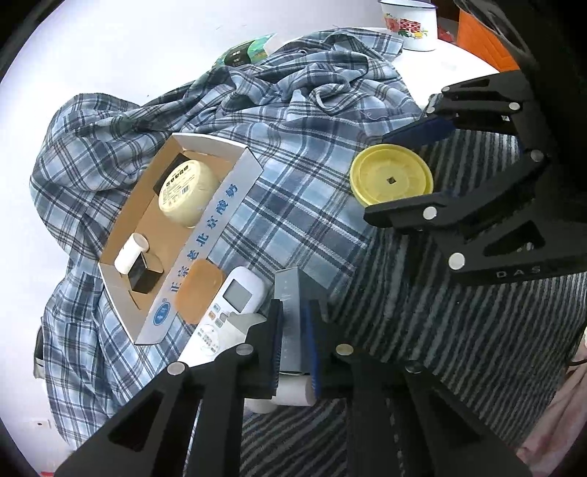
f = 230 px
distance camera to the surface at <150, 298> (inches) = 10
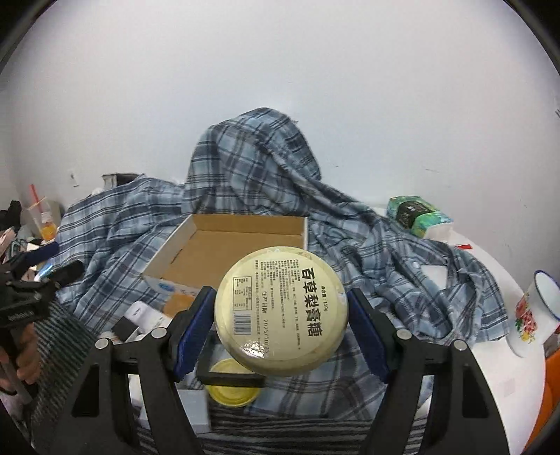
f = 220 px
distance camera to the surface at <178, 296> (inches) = 11
